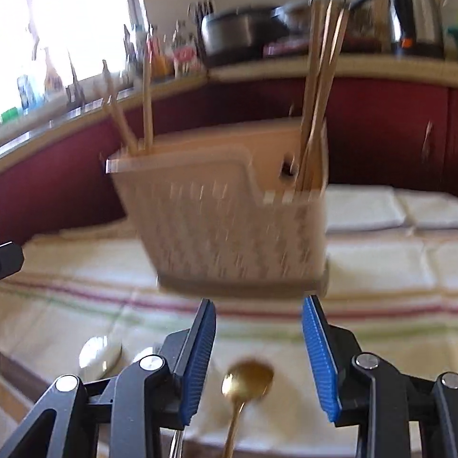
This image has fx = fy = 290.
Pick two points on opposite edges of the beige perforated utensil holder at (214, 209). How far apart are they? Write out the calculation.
Physical size: about 15.9 cm
Edges: (214, 127), (226, 295)
Apparent size = sqrt((226 - 214)^2 + (295 - 127)^2) = 168 px
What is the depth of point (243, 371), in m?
0.211
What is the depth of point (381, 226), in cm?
35.1
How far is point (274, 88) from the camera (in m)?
0.707
